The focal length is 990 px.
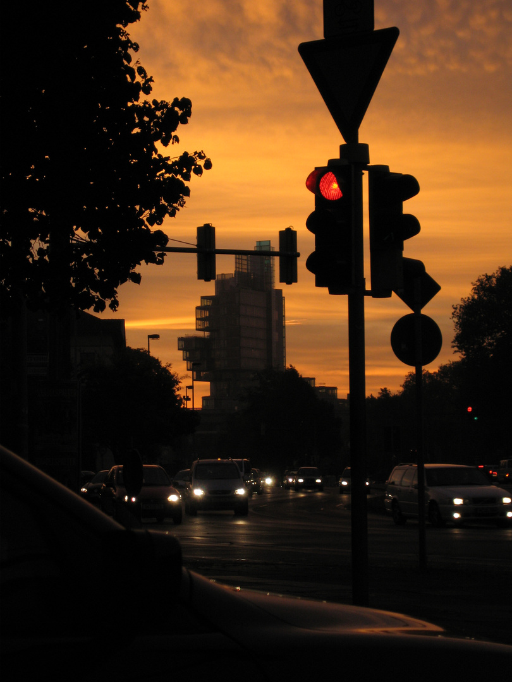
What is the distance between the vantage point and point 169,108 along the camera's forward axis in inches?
457

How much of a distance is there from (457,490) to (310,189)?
1681cm

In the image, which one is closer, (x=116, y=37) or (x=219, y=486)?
(x=116, y=37)

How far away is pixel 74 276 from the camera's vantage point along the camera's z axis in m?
11.1

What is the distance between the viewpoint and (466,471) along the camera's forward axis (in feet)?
78.3

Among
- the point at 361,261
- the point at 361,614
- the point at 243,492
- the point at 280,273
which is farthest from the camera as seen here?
the point at 243,492

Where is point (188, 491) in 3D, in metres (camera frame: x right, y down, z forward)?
(-2.20, 4.94, 32.31)

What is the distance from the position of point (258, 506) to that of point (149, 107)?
28.9 meters

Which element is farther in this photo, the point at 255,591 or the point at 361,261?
the point at 361,261

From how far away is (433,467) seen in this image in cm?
2388

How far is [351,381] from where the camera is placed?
6824 millimetres

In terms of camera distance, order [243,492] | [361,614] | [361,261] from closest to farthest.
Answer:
[361,614], [361,261], [243,492]

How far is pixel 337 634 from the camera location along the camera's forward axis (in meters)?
2.28

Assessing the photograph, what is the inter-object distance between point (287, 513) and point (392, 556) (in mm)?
16877

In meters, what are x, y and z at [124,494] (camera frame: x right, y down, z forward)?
(-3.08, 3.60, 23.19)

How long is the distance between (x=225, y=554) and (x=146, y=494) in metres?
11.6

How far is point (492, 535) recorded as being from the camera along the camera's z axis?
1980 cm

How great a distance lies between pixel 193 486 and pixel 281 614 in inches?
1178

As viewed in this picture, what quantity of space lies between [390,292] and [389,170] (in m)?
0.94

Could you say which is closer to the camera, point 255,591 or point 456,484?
point 255,591

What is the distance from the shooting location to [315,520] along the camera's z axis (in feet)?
90.0

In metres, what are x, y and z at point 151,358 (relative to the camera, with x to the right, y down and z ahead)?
(-6.69, 1.11, 63.06)

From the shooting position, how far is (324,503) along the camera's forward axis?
136ft
